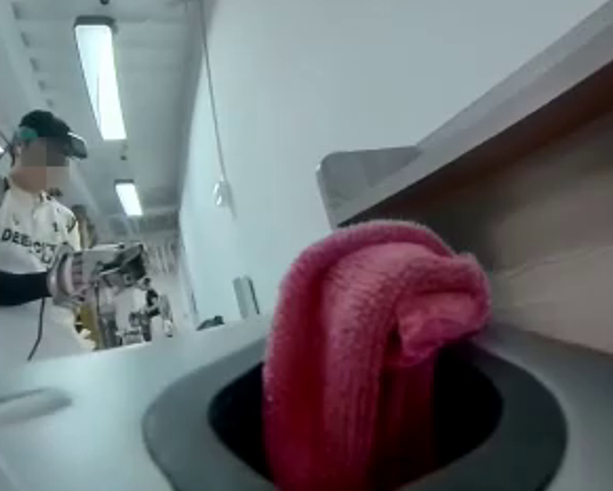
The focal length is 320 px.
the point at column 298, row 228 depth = 27.5 inches
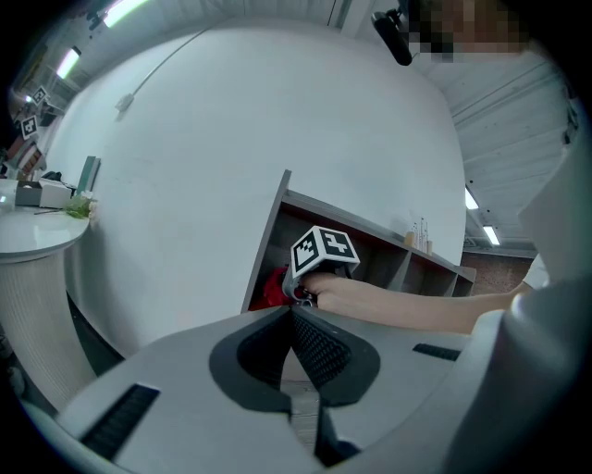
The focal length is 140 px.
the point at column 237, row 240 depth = 13.9 inches
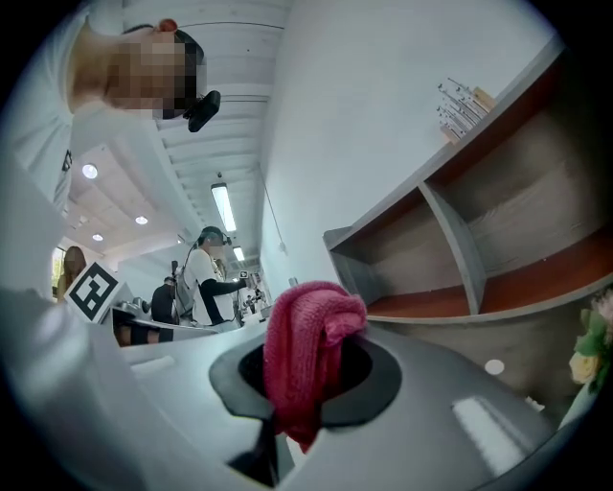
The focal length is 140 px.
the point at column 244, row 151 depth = 63.0 inches
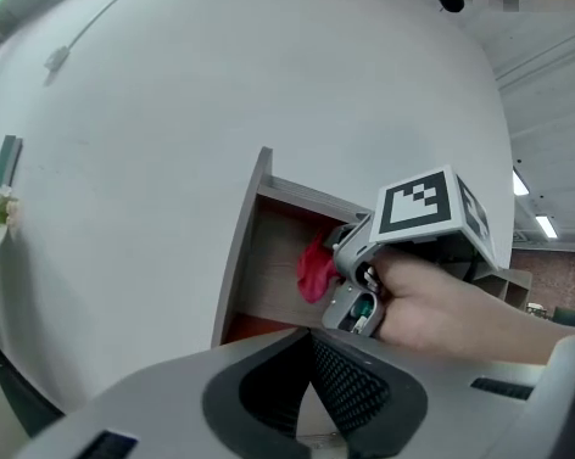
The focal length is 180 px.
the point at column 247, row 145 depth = 13.7 inches
